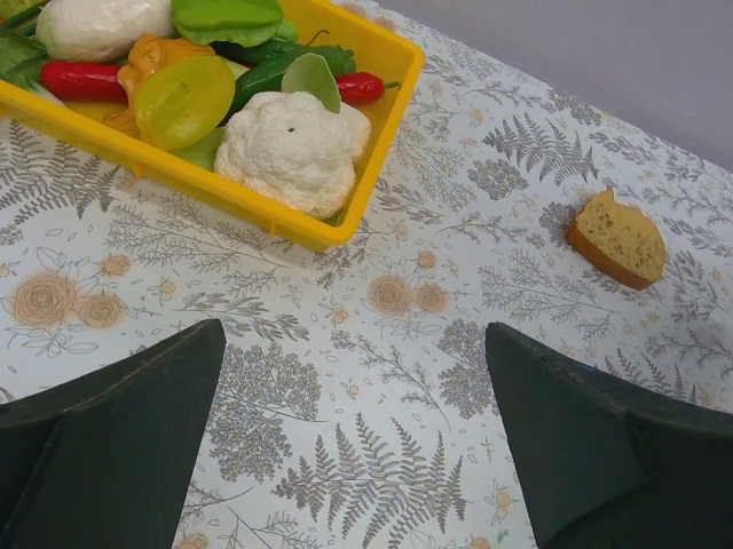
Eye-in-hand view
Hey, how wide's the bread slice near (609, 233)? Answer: Approximately 4 inches
